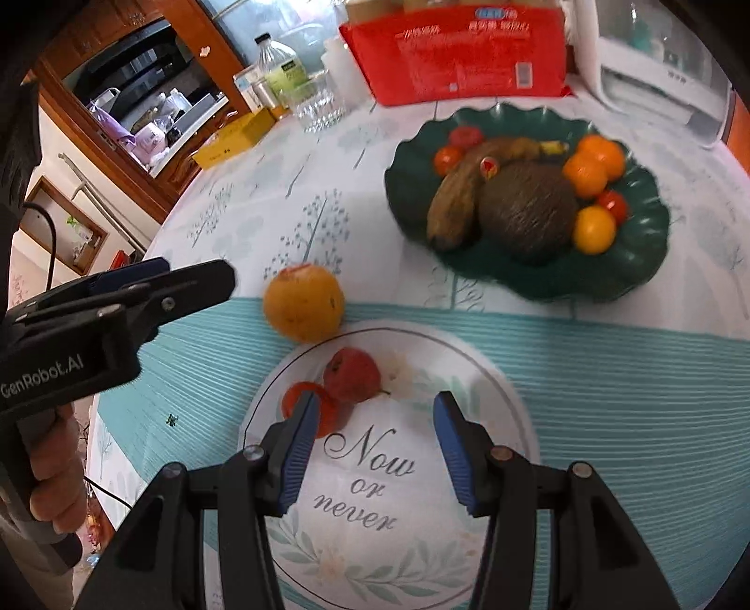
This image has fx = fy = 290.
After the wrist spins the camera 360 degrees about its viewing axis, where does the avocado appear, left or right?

Right

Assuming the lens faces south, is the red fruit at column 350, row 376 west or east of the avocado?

East

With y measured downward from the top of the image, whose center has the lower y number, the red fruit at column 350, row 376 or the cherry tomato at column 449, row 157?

The cherry tomato

